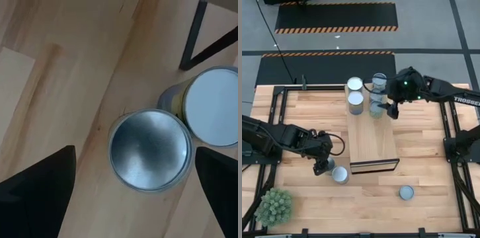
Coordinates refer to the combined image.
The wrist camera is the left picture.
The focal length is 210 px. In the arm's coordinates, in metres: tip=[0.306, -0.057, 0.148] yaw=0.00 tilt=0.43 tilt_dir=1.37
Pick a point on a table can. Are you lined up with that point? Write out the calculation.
Table can: at (149, 149)
Where the gripper would land: (126, 150)
Gap right in the picture ≈ 0.019 m
Gap up in the picture ≈ 0.001 m
Picture right, in the arm's axes = (cos(yaw), sin(yaw)) = (cos(0.00), sin(0.00)) = (1.000, 0.000)
Picture up, in the arm's axes = (-sin(yaw), cos(yaw)) = (0.000, 1.000)
Move = gap right · picture right + gap up · picture up = 0.019 · (1.000, 0.000) + 0.001 · (0.000, 1.000) = (0.019, 0.001) m
New position = tip + move = (0.306, -0.057) + (0.019, 0.001) = (0.325, -0.056) m
Length of the move = √(0.019² + 0.001²) = 0.019 m
Lined up (within 0.02 m)? 0.019 < 0.02, so yes
